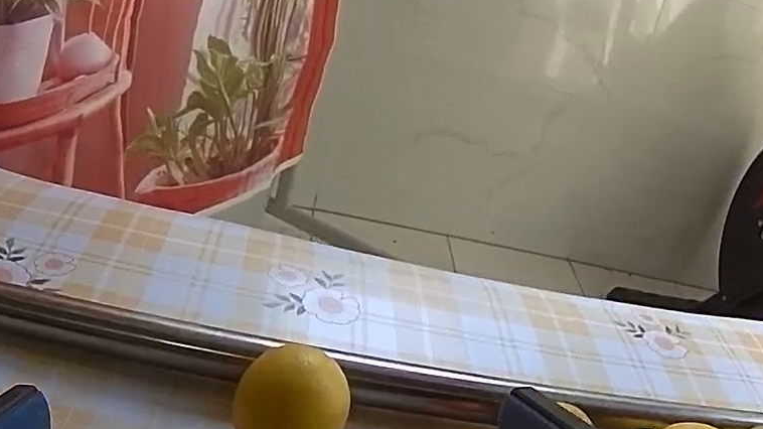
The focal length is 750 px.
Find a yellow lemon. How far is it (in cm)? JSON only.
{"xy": [293, 398], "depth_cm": 34.3}
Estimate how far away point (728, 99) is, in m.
1.42
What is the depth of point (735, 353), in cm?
52.0
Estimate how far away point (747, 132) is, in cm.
144.3
